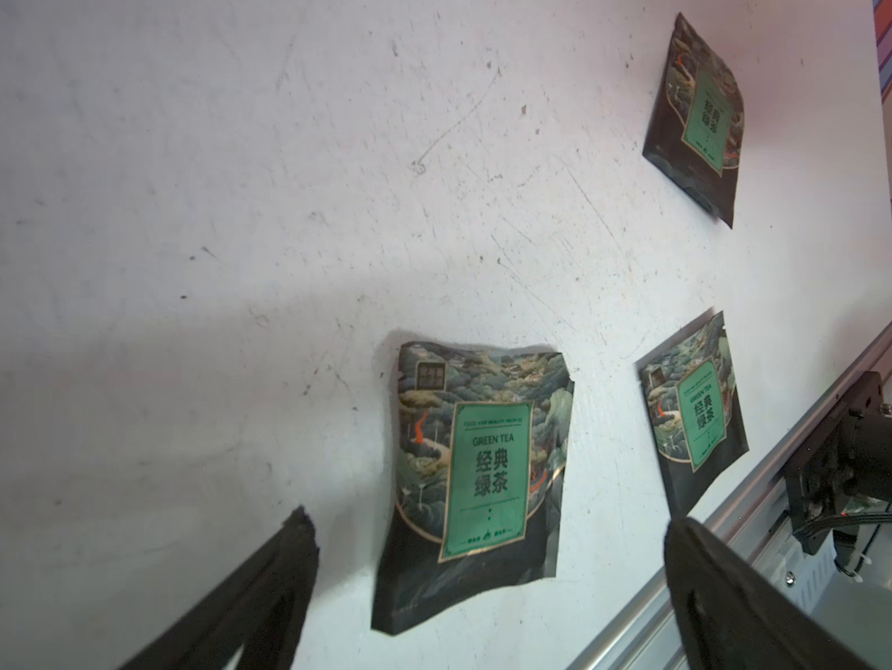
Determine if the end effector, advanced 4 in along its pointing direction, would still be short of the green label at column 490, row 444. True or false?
False
